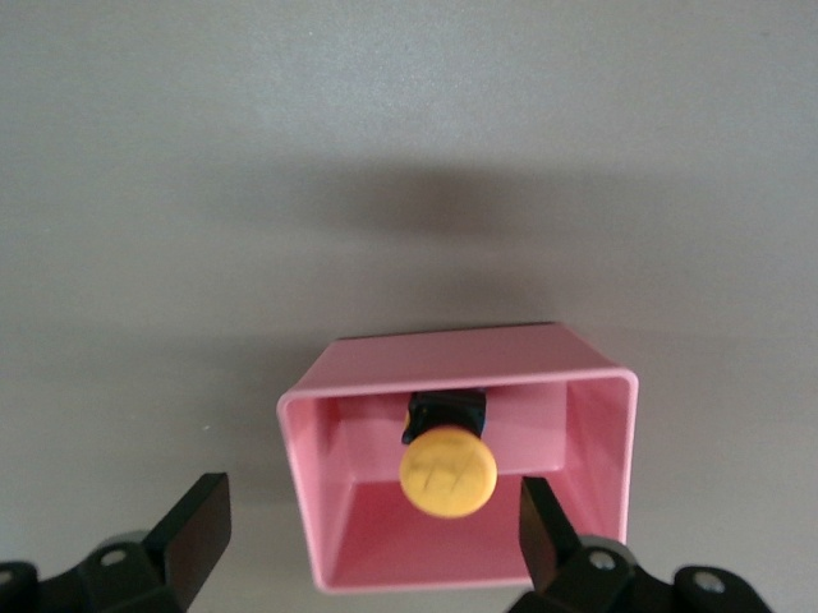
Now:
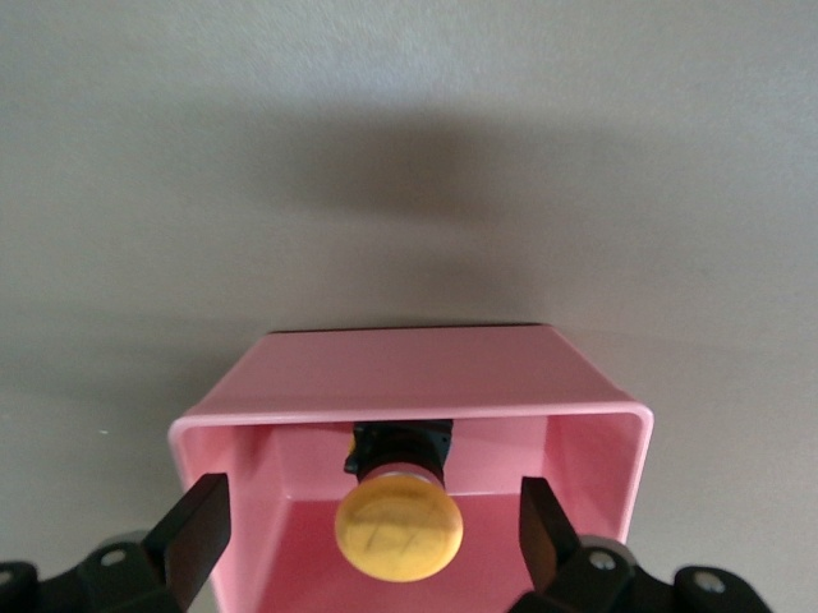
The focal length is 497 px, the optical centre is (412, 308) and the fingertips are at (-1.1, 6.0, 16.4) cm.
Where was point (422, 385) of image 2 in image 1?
[459, 366]
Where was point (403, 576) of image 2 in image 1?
[453, 511]
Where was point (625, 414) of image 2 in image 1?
[614, 378]
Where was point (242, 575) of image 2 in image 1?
[321, 538]
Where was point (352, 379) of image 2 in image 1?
[406, 366]
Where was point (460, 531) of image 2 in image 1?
[495, 473]
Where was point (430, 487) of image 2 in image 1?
[470, 438]
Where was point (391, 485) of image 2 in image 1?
[441, 436]
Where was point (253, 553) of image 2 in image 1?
[329, 521]
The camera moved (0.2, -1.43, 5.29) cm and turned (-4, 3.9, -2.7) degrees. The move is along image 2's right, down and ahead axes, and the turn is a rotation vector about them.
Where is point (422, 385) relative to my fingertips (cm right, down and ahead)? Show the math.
In image 1: (459, 366)
Lens distortion: small
Corrected for the turn = (459, 366) rotated by (4, -3.9, 2.7) degrees = (423, 332)
Parallax in y = 332 - 385 = -53 px
Pixels from centre = 332 - 308 = 24 px
Depth = (focal length * move down - pixels from centre * move ahead) / parallax = (497 * (-1.43) - 24 * 5.29) / (-53) = (-710.71 - 126.96) / (-53) = -837.67 / (-53) = 15.8 cm
Right of the camera = (x - centre x) * depth / focal length = (422 - 412) * 15.8 / 497 = 0.3 cm
Down from the camera = (y - centre y) * depth / focal length = (385 - 308) * 15.8 / 497 = 2.4 cm
From the fingertips = (right, down, depth) - fingertips = (0.3, 2.4, 15.8) - (-1.1, 6.0, 16.4) = (1.4, -3.6, -0.6) cm
Would closing now pinch that exact spot? no
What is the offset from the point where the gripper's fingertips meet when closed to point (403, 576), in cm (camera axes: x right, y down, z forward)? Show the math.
In image 1: (453, 511)
Lens distortion: small
Corrected for the turn = (453, 511) rotated by (4, -3.9, 2.7) degrees = (410, 472)
Parallax in y = 472 - 576 = -104 px
Pixels from centre = 472 - 308 = 164 px
Depth = (focal length * move down - pixels from centre * move ahead) / parallax = (497 * (-1.43) - 164 * 5.29) / (-104) = (-710.71 - 867.56) / (-104) = -1578.27 / (-104) = 15.2 cm
Right of the camera = (x - centre x) * depth / focal length = (403 - 412) * 15.2 / 497 = -0.3 cm
Down from the camera = (y - centre y) * depth / focal length = (576 - 308) * 15.2 / 497 = 8.2 cm
From the fingertips = (right, down, depth) - fingertips = (-0.3, 8.2, 15.2) - (-1.1, 6.0, 16.4) = (0.8, 2.2, -1.2) cm
Would closing now pinch that exact spot? no
